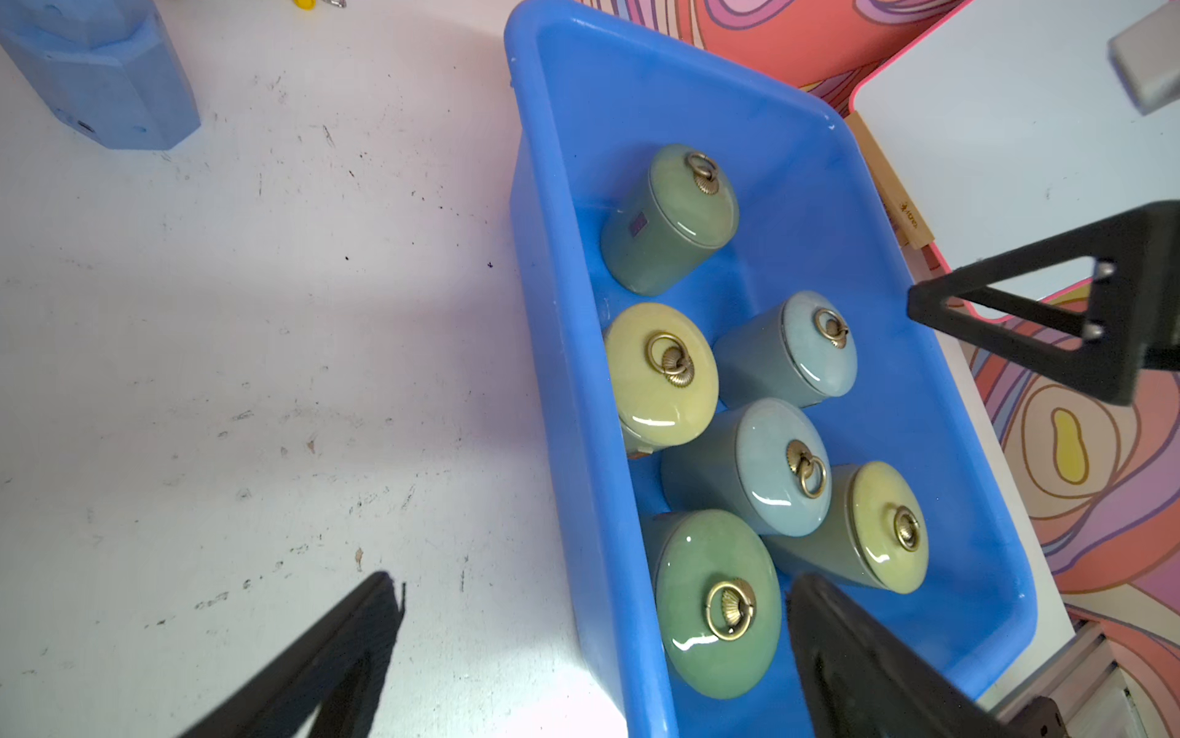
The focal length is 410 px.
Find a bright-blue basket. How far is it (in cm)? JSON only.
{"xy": [620, 90], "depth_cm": 28.0}
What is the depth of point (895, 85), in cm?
54.1
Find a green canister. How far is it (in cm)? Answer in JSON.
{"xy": [673, 221], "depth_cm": 28.5}
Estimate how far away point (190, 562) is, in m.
0.19
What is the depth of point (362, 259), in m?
0.27
